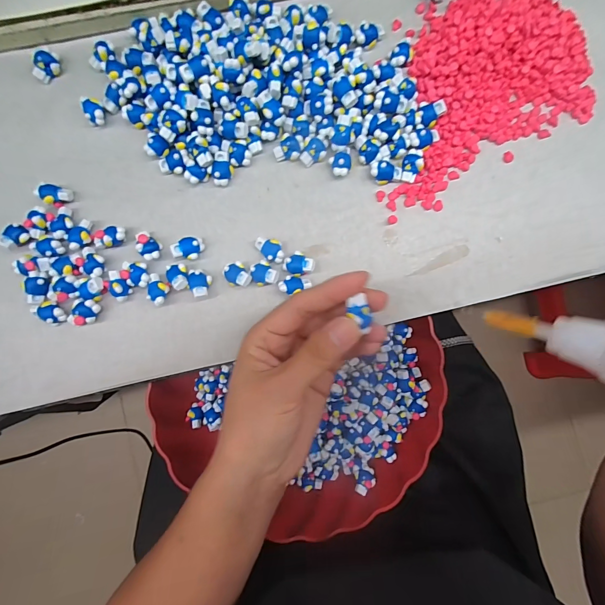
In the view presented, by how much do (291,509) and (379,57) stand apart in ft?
1.198

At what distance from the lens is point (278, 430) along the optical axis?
168mm

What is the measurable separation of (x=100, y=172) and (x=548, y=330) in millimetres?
289

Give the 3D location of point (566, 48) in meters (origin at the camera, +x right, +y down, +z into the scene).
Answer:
(0.189, -0.182, 0.241)

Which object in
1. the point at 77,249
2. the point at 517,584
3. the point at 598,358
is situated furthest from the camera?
the point at 77,249

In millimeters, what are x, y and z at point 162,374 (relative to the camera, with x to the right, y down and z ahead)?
(-98, 50, 235)

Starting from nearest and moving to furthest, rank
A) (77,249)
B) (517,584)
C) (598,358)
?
(598,358), (517,584), (77,249)

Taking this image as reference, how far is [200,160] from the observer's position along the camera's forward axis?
22.6cm

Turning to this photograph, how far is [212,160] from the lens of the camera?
23.1cm

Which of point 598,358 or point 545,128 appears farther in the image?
point 545,128

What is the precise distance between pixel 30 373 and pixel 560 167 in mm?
399

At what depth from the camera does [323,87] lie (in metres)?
0.230

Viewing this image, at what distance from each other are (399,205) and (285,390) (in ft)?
0.512

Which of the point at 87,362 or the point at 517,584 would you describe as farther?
the point at 87,362

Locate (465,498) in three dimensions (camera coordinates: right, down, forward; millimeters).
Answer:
(146, 175, 301)

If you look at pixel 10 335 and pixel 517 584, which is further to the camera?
pixel 10 335

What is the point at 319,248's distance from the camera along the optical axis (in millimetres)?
240

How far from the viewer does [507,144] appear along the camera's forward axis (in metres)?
0.243

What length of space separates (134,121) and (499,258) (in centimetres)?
27.6

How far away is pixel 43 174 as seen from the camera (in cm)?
24.4

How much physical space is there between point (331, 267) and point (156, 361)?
13.9 cm

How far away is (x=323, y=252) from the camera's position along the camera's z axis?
24.0 centimetres

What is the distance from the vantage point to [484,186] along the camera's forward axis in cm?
24.2
